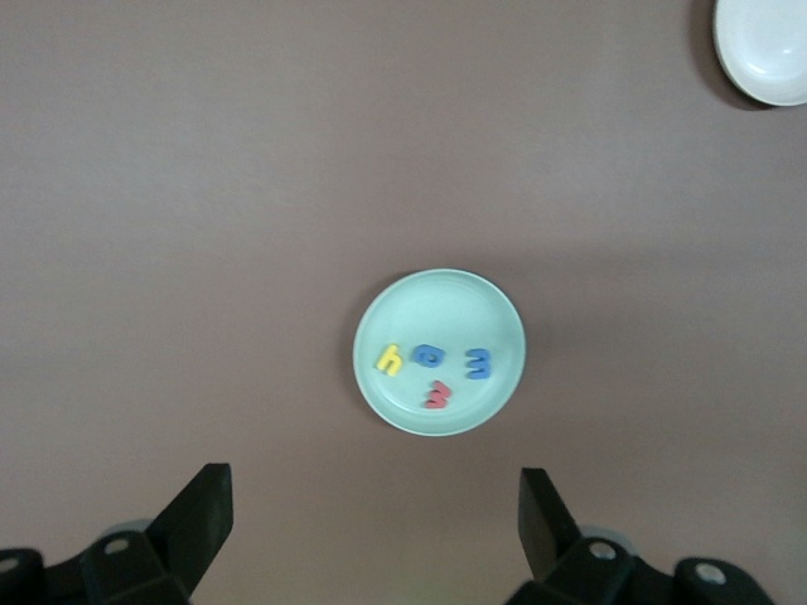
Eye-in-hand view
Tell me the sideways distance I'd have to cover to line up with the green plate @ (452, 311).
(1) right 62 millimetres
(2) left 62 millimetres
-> 1
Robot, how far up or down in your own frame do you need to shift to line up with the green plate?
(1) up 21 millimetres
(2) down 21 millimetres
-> 1
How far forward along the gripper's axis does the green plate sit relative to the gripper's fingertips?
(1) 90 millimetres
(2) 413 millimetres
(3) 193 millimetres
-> 2
